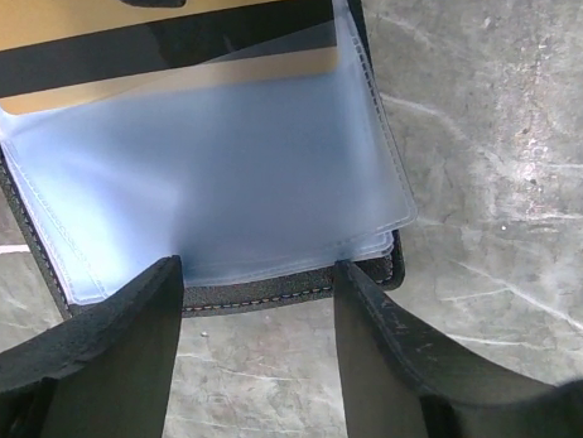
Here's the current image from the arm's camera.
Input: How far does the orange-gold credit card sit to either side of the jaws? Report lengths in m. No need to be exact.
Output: Close to 0.04 meters left.
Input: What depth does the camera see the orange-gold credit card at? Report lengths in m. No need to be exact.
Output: 0.12 meters, roughly.
